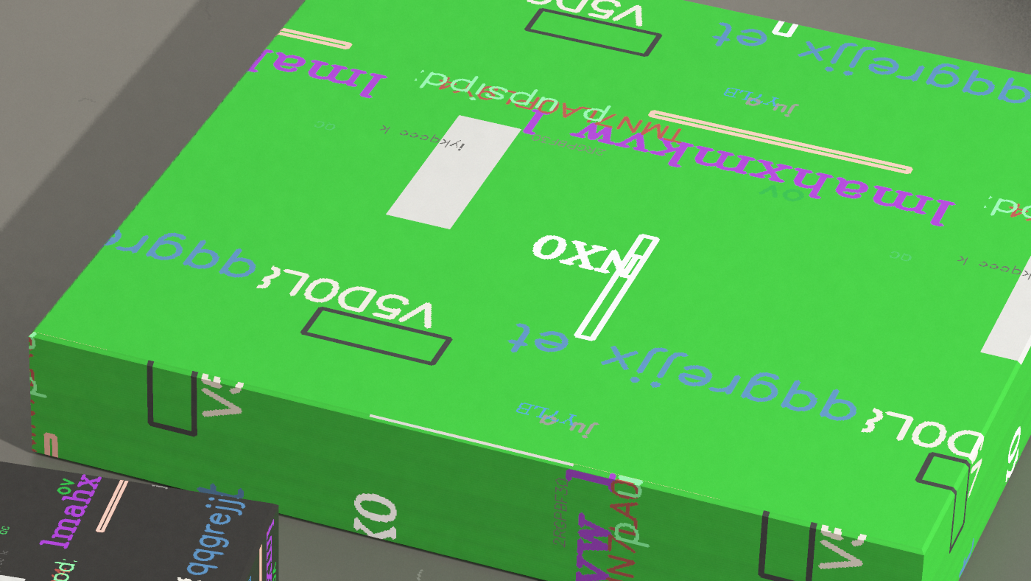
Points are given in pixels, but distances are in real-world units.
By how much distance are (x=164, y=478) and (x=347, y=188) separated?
8.1cm

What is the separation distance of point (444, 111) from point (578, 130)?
0.03 meters

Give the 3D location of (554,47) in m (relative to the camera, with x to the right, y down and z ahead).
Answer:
(0.009, -0.054, 1.077)

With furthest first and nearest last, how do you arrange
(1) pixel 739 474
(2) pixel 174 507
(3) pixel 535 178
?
(3) pixel 535 178, (1) pixel 739 474, (2) pixel 174 507

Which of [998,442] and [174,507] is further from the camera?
[998,442]

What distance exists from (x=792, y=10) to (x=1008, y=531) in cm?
20.9

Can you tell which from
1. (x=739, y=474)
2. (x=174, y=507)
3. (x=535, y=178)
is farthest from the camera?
(x=535, y=178)

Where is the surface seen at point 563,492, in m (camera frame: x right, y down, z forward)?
(0.010, 0.040, 0.950)

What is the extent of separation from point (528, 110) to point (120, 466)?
131 millimetres

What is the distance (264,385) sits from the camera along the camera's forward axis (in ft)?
3.17

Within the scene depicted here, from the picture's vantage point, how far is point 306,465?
97.0 centimetres

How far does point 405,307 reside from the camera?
0.99 metres

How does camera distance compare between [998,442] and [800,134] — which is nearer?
[998,442]

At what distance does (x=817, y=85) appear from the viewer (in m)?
1.07

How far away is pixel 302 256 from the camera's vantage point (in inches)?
39.52

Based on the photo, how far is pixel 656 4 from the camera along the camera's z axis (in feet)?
3.59

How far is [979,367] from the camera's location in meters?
0.98

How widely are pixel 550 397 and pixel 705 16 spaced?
0.508ft

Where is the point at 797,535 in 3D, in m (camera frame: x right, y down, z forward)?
(0.055, 0.048, 0.934)

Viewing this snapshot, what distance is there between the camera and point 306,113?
105.0 centimetres

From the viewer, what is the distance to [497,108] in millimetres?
1055

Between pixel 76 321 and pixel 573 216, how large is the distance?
0.11 metres
